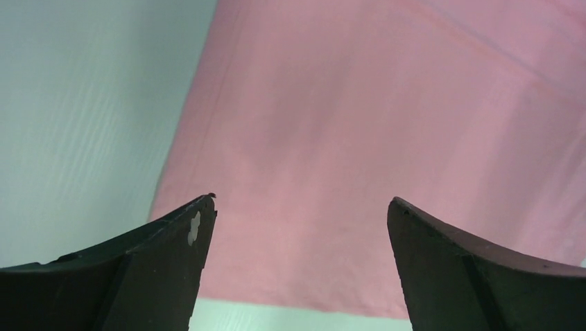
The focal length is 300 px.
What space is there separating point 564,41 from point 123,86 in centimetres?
47.3

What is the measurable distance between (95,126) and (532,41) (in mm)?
449

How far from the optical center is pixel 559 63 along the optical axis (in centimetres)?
35.3

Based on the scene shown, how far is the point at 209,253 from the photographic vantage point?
0.285 m

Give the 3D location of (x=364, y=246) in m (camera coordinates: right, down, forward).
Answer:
(0.081, 0.091, 0.337)

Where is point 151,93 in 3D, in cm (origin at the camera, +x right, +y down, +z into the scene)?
(-11.1, -5.6, 23.5)

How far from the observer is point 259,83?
25.7 centimetres

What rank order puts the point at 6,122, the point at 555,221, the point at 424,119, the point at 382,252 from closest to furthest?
the point at 6,122
the point at 424,119
the point at 382,252
the point at 555,221

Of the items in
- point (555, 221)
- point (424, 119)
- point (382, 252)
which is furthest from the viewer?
point (555, 221)

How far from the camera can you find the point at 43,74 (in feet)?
0.697

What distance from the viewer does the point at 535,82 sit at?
0.349 meters

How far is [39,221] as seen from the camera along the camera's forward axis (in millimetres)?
236

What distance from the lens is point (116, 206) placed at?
24.9 cm

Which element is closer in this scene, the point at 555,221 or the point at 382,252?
the point at 382,252

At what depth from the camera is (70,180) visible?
0.235 metres

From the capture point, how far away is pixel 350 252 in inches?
13.13

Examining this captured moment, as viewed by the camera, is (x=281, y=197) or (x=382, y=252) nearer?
(x=281, y=197)

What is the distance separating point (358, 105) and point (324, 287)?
7.96 inches

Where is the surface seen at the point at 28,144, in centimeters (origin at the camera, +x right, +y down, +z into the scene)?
(-19.4, -1.6, 22.0)

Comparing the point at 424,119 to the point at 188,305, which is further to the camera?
the point at 424,119

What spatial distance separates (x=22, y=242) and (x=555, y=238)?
646mm

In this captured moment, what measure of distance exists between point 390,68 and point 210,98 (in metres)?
0.173

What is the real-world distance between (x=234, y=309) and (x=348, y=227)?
0.147 metres
